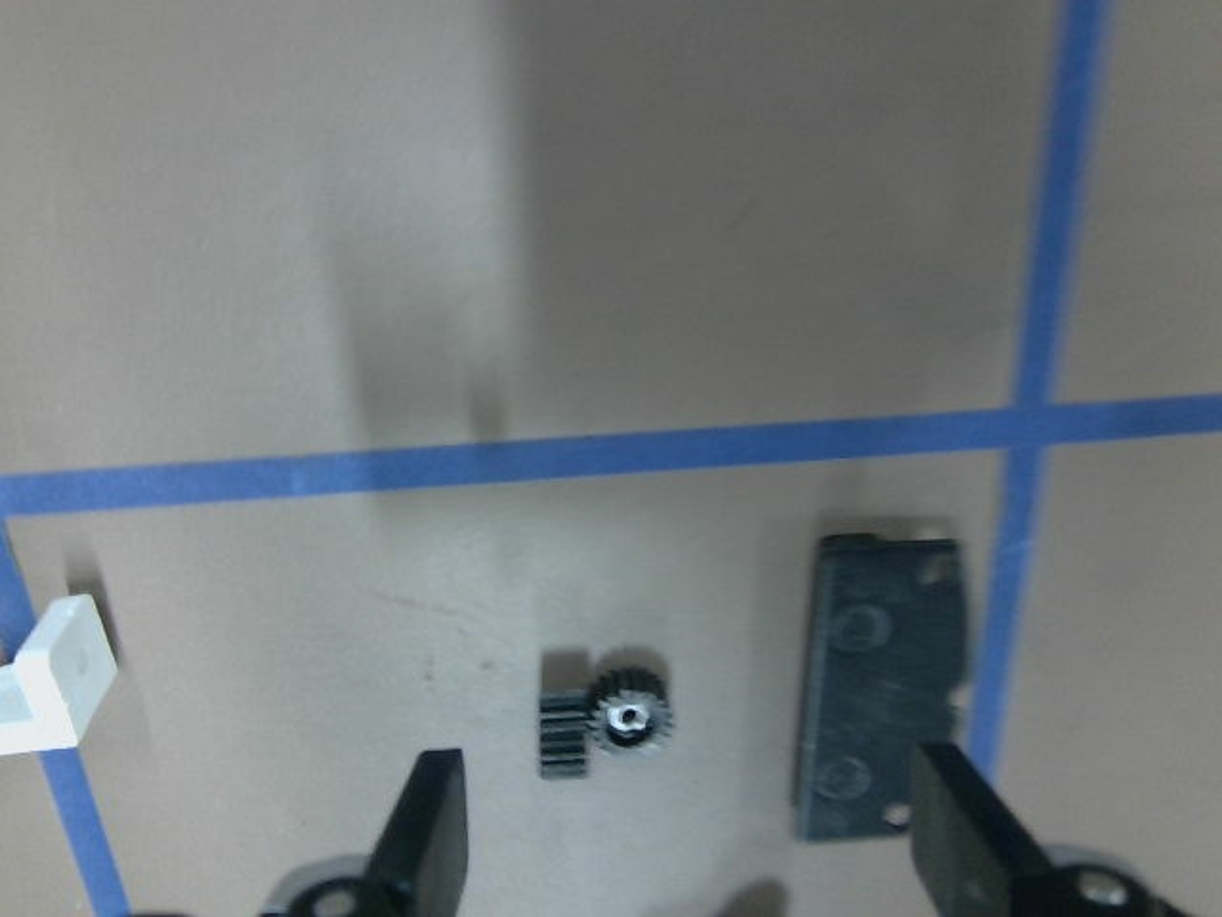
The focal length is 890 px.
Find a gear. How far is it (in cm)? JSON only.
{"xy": [631, 711], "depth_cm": 22.8}
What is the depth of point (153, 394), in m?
0.193
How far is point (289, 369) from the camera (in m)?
0.193
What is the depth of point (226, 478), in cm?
20.1
